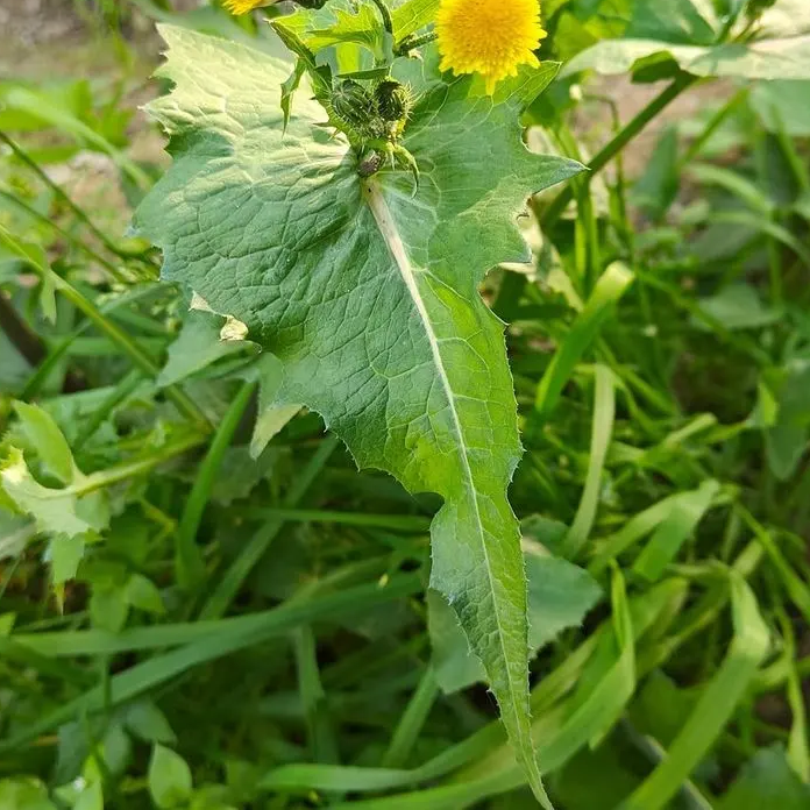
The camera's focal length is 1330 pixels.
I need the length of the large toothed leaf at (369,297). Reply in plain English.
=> The real-world length of the large toothed leaf at (369,297) comes to approximately 17.3 cm.
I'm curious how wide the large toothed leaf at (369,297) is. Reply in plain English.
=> Edge to edge, the large toothed leaf at (369,297) spans 7.5 cm.
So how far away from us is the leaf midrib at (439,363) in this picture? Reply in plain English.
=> From where the picture was taken, the leaf midrib at (439,363) is about 27.9 cm away.
